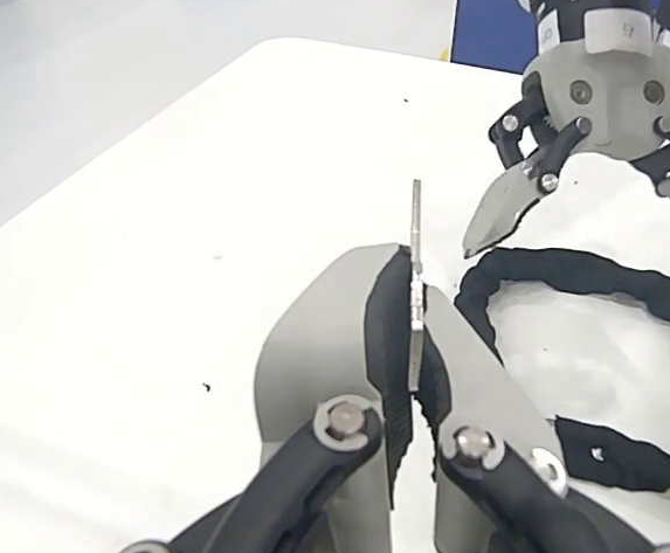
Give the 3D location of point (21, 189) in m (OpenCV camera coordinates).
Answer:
(-0.834, -0.231, 1.608)

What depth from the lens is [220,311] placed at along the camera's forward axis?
0.406 meters

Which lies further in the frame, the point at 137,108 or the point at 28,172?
the point at 137,108

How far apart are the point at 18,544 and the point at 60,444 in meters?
0.082

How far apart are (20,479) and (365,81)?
1.888 feet

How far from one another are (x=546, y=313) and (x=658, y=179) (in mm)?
146

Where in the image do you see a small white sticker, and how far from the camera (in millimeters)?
(621, 34), 249 millimeters

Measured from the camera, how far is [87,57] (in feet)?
7.455

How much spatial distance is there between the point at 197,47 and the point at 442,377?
2516mm

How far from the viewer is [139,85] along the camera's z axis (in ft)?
6.858

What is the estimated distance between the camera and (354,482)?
3.31 inches

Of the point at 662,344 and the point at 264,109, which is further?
the point at 264,109

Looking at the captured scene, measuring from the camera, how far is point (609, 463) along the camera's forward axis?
29.1 centimetres

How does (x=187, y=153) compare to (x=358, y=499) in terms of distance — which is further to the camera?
(x=187, y=153)

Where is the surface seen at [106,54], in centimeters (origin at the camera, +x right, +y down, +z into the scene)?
(-87.4, -85.5, 229.3)

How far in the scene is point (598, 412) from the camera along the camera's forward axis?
1.079 ft

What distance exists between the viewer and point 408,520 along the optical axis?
0.934ft

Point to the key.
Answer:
[414, 232]

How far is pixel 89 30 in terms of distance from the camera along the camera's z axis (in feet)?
8.136
